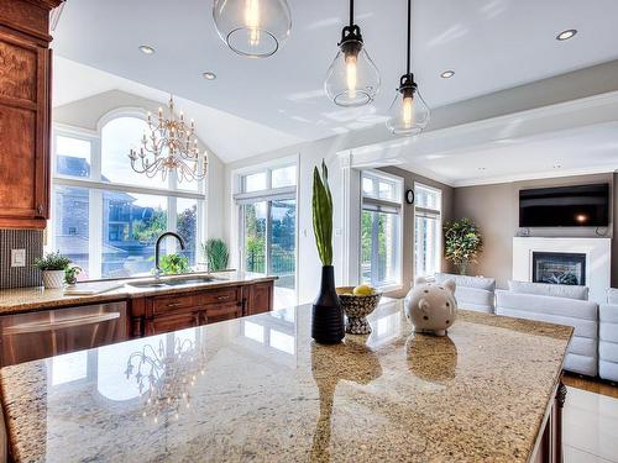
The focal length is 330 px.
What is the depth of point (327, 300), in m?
1.197
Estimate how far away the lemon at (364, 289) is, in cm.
130.0
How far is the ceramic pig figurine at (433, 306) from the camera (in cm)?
128.6
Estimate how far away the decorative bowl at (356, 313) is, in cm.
130.6
